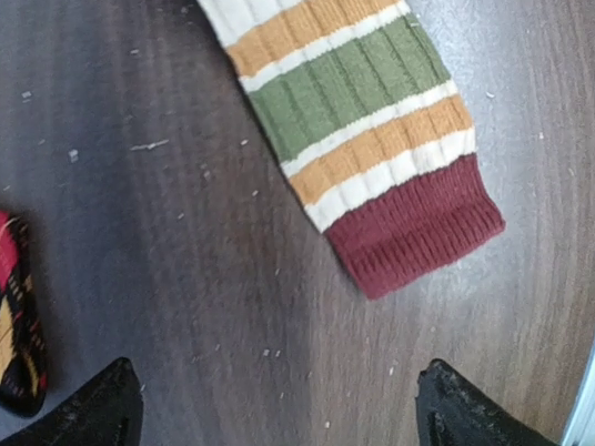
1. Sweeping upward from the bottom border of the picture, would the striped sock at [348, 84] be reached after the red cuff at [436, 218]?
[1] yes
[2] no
1
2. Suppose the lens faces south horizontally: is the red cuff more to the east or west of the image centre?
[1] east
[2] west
2
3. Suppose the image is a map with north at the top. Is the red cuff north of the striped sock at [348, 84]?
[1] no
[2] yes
1
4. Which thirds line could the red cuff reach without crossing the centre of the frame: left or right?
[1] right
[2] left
1
